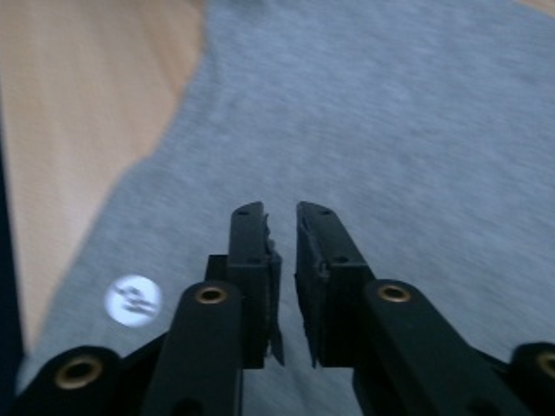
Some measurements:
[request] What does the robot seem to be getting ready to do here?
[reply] possibly handle or fold the fabric
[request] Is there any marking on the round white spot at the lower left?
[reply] Yes, it has dark writing or marks on it, but they're too blurry to read.
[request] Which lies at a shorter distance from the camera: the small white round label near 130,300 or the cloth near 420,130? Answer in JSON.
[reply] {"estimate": "small white round label"}
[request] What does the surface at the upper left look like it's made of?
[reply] light wood
